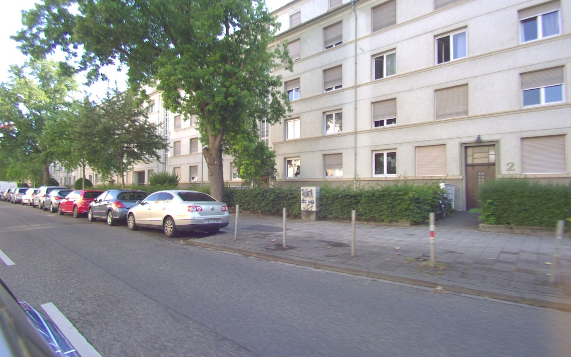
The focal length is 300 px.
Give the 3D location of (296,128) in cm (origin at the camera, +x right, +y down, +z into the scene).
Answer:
(125, -380, 2363)

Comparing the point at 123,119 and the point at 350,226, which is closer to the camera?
the point at 350,226

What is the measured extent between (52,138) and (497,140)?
118 feet

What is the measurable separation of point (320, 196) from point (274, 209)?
2.77 meters

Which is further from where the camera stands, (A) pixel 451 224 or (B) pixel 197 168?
(B) pixel 197 168

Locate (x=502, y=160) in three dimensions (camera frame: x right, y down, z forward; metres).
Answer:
(10.72, -0.78, 14.34)

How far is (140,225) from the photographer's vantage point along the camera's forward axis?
34.3 ft

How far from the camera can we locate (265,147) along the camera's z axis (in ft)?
53.9

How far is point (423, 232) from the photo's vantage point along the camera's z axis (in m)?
8.82

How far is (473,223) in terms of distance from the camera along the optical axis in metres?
10.1

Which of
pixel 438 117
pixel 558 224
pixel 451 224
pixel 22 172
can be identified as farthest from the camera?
pixel 22 172

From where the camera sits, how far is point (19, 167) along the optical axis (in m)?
49.1

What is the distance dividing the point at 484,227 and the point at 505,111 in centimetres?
818

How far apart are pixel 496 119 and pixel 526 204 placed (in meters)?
8.07

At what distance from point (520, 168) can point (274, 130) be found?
1614 centimetres

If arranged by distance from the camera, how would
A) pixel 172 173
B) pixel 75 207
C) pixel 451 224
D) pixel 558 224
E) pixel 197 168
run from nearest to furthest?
pixel 558 224, pixel 451 224, pixel 75 207, pixel 197 168, pixel 172 173

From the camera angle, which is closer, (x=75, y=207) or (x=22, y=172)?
(x=75, y=207)

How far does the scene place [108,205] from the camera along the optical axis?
12.2 metres

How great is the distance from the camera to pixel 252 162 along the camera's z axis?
15.7 metres

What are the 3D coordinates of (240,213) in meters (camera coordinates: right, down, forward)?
(-1.08, 0.91, 7.81)

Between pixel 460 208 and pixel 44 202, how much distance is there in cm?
2560

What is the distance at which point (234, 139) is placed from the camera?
15.1 meters

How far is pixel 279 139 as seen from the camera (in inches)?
945
